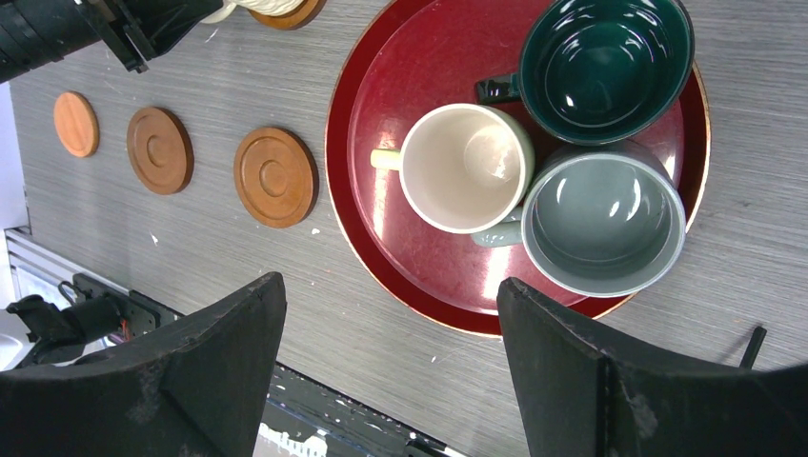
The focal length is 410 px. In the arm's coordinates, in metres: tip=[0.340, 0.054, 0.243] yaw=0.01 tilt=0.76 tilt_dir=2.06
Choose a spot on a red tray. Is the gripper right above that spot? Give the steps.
Red tray: at (435, 45)
Spot straight below the gripper: (475, 221)
Gap right in the picture ≈ -0.060 m
Gap up in the picture ≈ 0.132 m
Picture right, in the arm's axes = (cos(yaw), sin(yaw)) = (cos(0.01), sin(0.01)) = (1.000, 0.010)
Picture up, in the arm's axes = (-sin(yaw), cos(yaw)) = (-0.010, 1.000)
Move = gap right × picture right + gap up × picture up = -0.060 × (1.000, 0.010) + 0.132 × (-0.010, 1.000) = (-0.061, 0.131) m
New position = tip + move = (0.340, 0.054) + (-0.061, 0.131) = (0.279, 0.185) m
Length of the move = √((-0.061)² + 0.131²) = 0.145 m
Lined up (within 0.02 m)? 0.145 ≥ 0.02, so no
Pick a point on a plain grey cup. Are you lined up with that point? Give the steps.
Plain grey cup: at (601, 226)
Spot straight below the gripper: (475, 221)
Gap right in the picture ≈ 0.079 m
Gap up in the picture ≈ -0.014 m
Picture right, in the arm's axes = (cos(yaw), sin(yaw)) = (cos(0.01), sin(0.01)) = (1.000, 0.010)
Picture up, in the arm's axes = (-sin(yaw), cos(yaw)) = (-0.010, 1.000)
Move = gap right × picture right + gap up × picture up = 0.079 × (1.000, 0.010) + (-0.014) × (-0.010, 1.000) = (0.079, -0.013) m
New position = tip + move = (0.340, 0.054) + (0.079, -0.013) = (0.419, 0.041) m
Length of the move = √(0.079² + (-0.013)²) = 0.080 m
Lined up (within 0.02 m)? 0.080 ≥ 0.02, so no
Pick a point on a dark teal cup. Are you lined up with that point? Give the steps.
Dark teal cup: at (598, 81)
Spot straight below the gripper: (475, 221)
Gap right in the picture ≈ 0.068 m
Gap up in the picture ≈ 0.093 m
Picture right, in the arm's axes = (cos(yaw), sin(yaw)) = (cos(0.01), sin(0.01)) = (1.000, 0.010)
Picture up, in the arm's axes = (-sin(yaw), cos(yaw)) = (-0.010, 1.000)
Move = gap right × picture right + gap up × picture up = 0.068 × (1.000, 0.010) + 0.093 × (-0.010, 1.000) = (0.067, 0.094) m
New position = tip + move = (0.340, 0.054) + (0.067, 0.094) = (0.407, 0.148) m
Length of the move = √(0.067² + 0.094²) = 0.115 m
Lined up (within 0.02 m)? 0.115 ≥ 0.02, so no
